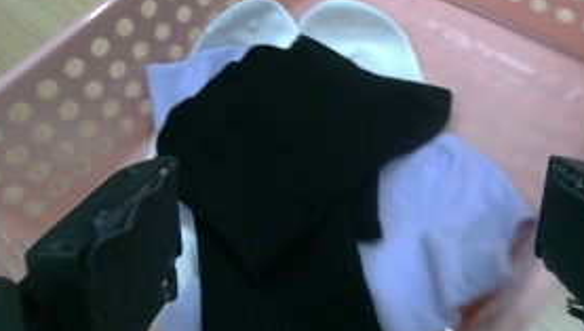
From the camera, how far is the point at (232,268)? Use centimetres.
Around 20.1 cm.

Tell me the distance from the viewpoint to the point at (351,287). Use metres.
It's 0.188 m away.

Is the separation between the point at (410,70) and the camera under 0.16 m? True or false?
False

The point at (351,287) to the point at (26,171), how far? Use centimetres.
roughly 16.0 cm

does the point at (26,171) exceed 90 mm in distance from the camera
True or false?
True

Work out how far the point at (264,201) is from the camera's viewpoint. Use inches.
Close to 7.8 in.

